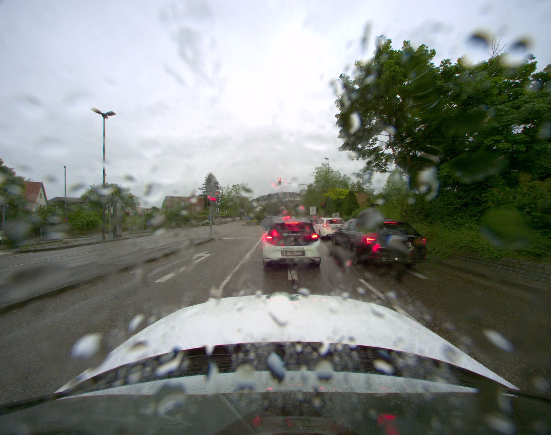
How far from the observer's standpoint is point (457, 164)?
27.3 ft

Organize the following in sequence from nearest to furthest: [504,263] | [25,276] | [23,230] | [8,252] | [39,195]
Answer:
[504,263] < [25,276] < [8,252] < [23,230] < [39,195]

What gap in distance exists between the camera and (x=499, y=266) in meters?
5.42

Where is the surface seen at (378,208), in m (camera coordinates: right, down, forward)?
(10.18, -0.81, 21.24)

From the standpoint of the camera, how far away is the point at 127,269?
618 centimetres

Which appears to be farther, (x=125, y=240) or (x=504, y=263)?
(x=125, y=240)

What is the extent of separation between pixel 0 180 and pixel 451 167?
1854 inches

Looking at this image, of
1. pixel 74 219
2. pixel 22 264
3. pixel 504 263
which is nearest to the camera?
pixel 504 263

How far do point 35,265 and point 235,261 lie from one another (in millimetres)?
7204

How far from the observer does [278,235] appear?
19.5ft

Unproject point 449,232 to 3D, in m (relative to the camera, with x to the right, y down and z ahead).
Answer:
(6.18, 0.59, 7.48)

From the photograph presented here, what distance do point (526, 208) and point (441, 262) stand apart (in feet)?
9.28

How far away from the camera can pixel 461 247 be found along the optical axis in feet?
22.5

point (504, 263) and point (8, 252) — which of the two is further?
point (8, 252)

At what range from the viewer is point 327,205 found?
108 ft

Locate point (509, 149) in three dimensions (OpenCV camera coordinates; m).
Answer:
(7.67, -2.20, 6.86)

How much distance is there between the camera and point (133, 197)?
70337mm

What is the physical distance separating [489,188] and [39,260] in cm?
1816

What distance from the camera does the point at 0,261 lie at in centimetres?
850

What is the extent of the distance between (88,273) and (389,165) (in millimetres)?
17373

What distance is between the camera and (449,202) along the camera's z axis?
8.57m

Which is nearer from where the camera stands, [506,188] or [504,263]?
[504,263]

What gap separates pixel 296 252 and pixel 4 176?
43166 mm
